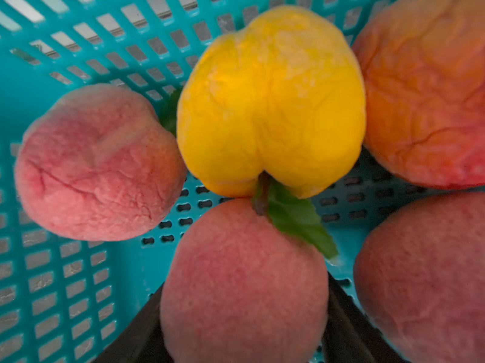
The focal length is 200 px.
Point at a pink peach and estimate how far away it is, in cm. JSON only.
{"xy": [242, 251], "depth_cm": 6.9}
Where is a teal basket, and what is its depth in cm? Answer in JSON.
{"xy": [40, 282], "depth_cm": 10.5}
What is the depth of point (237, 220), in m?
0.076
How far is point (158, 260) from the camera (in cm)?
14.1
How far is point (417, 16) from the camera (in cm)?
6.2
